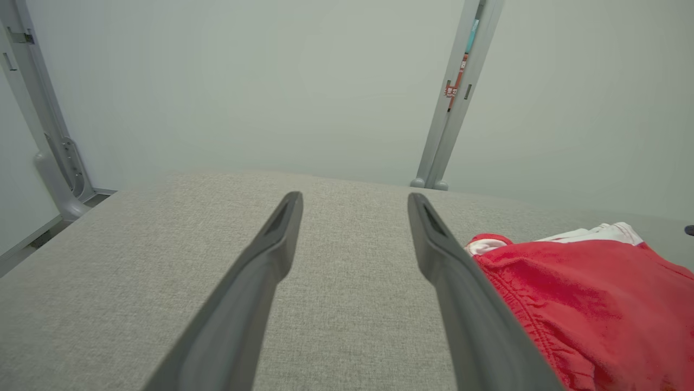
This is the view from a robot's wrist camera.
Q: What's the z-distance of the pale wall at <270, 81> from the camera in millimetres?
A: 628 mm
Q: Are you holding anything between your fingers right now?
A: No, the gripper is open and there is nothing between its fingers.
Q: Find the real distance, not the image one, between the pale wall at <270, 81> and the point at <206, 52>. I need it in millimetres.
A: 156 mm
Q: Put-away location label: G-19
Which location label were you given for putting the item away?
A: The put-away location label is G-19.
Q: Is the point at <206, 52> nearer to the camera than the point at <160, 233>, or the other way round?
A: The point at <160, 233>
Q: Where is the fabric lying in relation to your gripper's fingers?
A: To the right of them
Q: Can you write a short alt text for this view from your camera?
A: An open two-fingered gripper over a grey textured surface, with red and white cloth at the right and pale panels behind.
